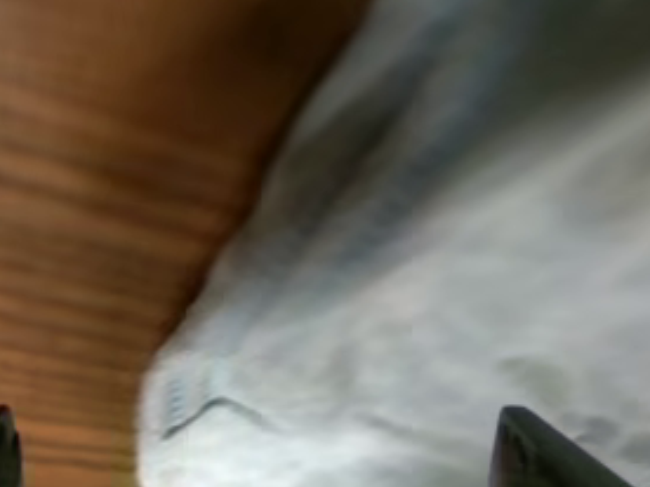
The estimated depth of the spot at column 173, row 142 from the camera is 10.1 cm.
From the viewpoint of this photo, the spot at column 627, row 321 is 16.2 cm away.
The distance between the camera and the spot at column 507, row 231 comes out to 12.8 cm.
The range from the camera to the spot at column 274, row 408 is 16.1 cm.
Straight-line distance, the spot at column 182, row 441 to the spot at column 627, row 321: 9.6 cm.
